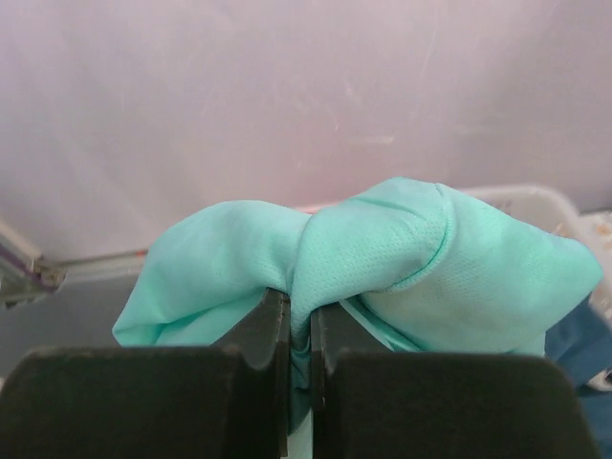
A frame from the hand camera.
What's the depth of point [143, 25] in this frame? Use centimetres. Roughly 36.2cm from the viewpoint.
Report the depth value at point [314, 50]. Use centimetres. Its depth is about 38.3cm.
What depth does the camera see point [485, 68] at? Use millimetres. 398mm or so.
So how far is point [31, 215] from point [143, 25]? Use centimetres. 35.3cm
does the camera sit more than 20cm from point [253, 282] No.
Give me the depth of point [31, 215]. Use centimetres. Looks like 54.5cm.
